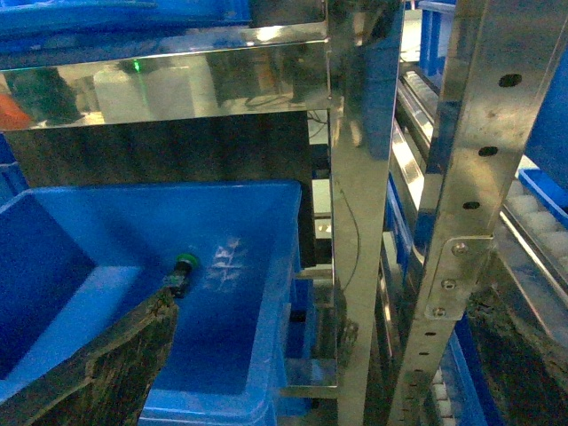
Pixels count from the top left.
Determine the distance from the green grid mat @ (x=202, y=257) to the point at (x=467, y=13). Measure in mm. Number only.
Not in frame
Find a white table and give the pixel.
No white table visible
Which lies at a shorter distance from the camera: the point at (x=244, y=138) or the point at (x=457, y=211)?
point at (x=457, y=211)
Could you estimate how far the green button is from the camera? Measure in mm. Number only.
605
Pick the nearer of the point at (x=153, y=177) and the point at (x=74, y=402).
point at (x=74, y=402)
